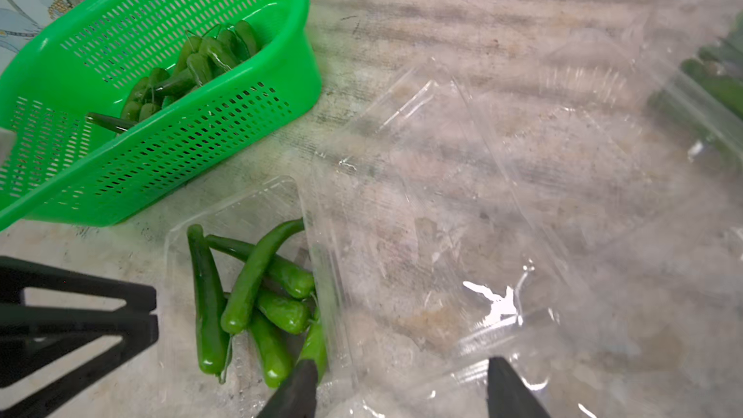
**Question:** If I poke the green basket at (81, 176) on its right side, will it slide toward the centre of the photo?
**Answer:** no

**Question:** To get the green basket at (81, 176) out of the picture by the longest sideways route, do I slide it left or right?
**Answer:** right

